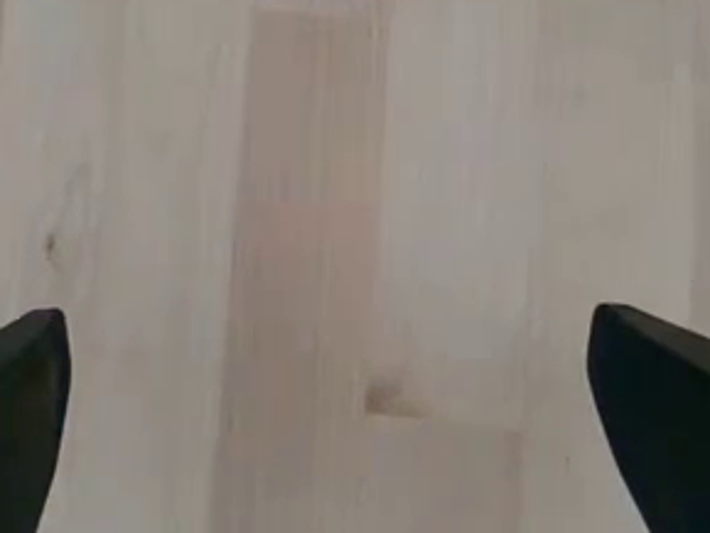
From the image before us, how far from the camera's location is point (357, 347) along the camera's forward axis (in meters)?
0.255

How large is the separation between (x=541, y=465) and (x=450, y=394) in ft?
0.108

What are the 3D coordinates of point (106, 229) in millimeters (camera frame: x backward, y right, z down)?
(-264, -85, -12)

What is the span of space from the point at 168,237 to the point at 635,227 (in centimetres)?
14.7

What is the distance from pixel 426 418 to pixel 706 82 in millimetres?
134

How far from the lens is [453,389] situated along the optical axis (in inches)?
9.94

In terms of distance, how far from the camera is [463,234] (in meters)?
0.256

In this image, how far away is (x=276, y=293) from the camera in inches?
10.17

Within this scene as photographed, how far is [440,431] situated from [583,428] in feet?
0.136

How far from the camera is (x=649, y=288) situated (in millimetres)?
251

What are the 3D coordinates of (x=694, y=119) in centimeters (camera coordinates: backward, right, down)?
(-25.4, 10.2, -4.5)

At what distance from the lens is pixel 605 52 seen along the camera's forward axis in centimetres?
25.7

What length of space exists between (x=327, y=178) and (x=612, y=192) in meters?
0.088

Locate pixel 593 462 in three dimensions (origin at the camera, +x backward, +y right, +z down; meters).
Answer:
(-0.248, 0.069, 0.057)

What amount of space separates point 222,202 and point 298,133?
34mm

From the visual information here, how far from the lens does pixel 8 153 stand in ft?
0.881

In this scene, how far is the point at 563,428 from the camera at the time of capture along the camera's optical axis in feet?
0.819

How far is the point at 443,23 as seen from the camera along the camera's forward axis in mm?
261
